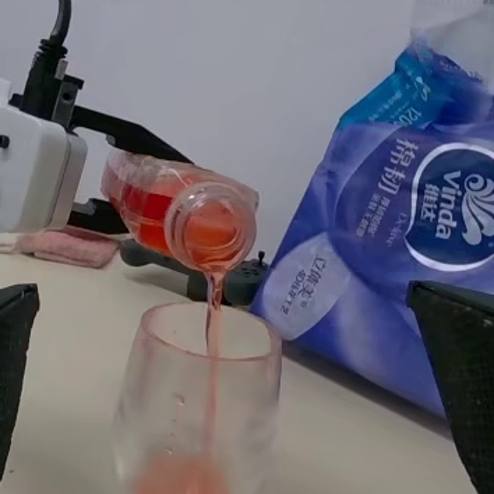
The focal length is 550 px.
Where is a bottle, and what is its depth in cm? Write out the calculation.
Position in the image: (190, 214)
Edge pixels: (162, 253), (193, 165)
Apparent span = √((193 − 162)² + (253 − 165)²) = 93 px
True span ≈ 4.7 cm
Depth = focal length × true span ÷ apparent span = 550 × 4.7 ÷ 93 = 27.8 cm
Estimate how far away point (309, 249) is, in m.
0.616
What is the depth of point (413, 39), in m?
0.641
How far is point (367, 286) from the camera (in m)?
0.563
